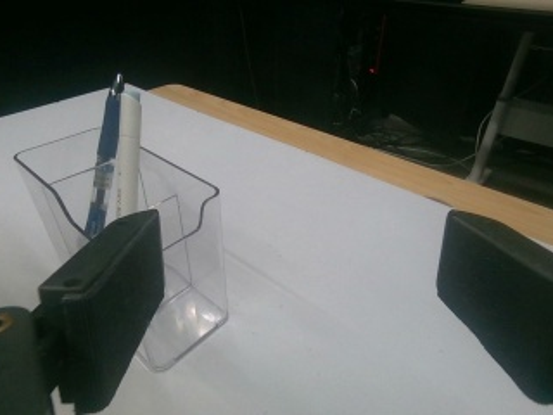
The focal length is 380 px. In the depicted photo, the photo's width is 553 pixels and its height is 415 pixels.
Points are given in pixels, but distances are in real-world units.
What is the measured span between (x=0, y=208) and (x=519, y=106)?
168.8cm

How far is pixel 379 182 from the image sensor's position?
0.400 meters

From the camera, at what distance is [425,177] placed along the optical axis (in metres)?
0.448

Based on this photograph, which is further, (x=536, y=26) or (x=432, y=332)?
(x=536, y=26)

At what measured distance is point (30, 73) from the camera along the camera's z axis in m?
0.886

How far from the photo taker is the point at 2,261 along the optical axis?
0.939 feet

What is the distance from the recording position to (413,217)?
0.352 meters

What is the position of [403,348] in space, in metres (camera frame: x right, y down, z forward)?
(0.079, 0.088, 0.237)

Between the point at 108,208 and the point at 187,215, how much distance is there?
0.061m

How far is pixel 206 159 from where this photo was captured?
1.417 feet

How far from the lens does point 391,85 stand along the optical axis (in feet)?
6.805

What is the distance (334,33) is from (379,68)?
63.7cm

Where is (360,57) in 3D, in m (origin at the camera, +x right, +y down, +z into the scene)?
(0.438, -0.786, 1.988)

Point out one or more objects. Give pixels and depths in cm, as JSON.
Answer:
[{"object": "holder", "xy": [194, 253], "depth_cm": 19.4}]

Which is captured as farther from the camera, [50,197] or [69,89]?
[69,89]

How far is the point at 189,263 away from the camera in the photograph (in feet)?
0.635

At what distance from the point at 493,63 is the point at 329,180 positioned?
1.575 metres

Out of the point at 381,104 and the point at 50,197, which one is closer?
the point at 50,197
